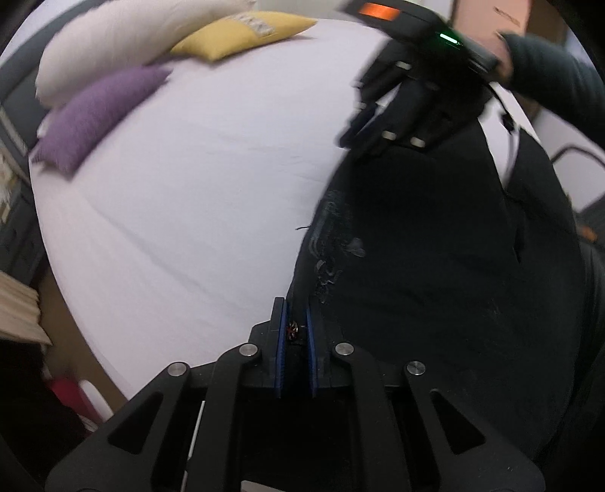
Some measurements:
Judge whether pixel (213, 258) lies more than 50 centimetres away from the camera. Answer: no
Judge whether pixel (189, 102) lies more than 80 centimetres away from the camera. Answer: no
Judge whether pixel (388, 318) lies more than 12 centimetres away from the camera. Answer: yes
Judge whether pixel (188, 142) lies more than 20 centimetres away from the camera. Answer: yes
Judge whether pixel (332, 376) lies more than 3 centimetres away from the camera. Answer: yes
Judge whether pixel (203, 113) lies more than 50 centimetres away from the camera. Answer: no
